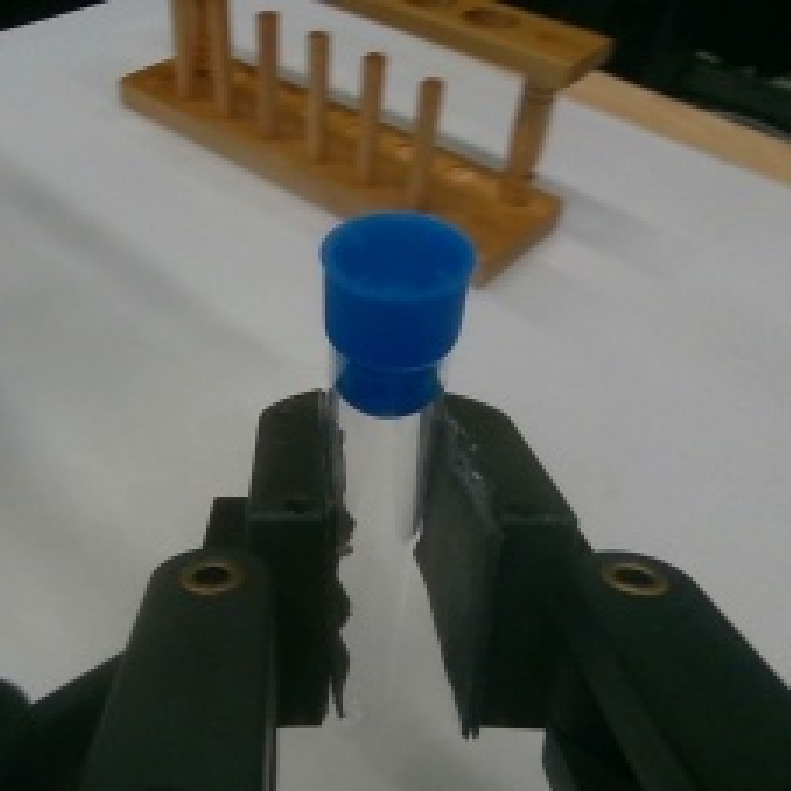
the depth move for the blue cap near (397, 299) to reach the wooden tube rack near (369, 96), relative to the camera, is farther
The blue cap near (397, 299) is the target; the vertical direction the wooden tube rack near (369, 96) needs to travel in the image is down.
